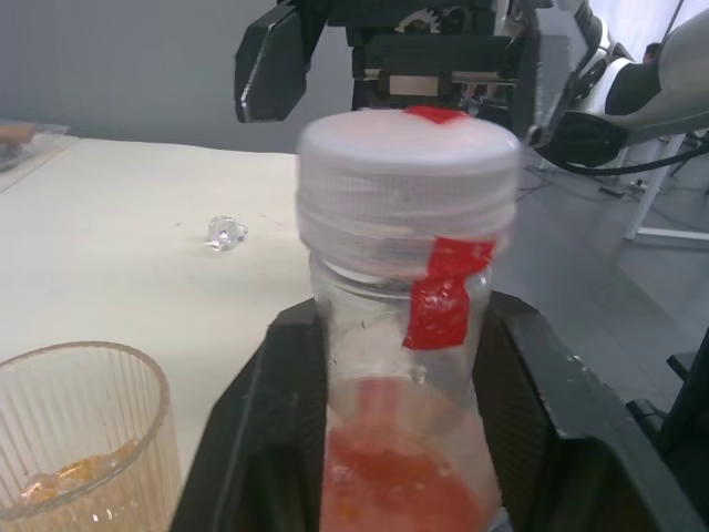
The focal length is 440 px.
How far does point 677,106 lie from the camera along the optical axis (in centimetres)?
26.4

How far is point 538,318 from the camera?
7.3 centimetres

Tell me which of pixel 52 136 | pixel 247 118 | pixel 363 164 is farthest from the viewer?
pixel 52 136

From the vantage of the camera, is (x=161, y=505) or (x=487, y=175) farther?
(x=161, y=505)

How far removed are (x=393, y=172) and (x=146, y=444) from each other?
0.12 metres

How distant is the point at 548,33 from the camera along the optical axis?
0.11 meters

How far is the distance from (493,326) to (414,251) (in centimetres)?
2.2

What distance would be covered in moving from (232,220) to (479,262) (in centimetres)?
37.4

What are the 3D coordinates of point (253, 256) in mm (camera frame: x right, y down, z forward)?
(-93, -8, 400)

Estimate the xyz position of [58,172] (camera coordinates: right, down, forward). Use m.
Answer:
(-0.341, -0.107, 0.497)

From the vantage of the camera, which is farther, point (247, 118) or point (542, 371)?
point (247, 118)

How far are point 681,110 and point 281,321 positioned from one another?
301 millimetres

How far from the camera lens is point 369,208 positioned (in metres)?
0.06

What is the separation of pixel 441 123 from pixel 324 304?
37 mm

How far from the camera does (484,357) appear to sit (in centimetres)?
7.9

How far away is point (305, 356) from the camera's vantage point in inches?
2.71

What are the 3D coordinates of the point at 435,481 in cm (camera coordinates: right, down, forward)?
(1.7, 4.5, 9.0)

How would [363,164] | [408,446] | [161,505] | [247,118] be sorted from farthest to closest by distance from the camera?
[161,505] > [247,118] > [408,446] > [363,164]

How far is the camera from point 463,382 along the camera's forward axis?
0.08 meters

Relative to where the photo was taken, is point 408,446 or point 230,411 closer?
point 230,411

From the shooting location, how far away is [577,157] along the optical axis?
309 mm

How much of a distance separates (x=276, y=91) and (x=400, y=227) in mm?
80

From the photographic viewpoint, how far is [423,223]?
0.208 feet
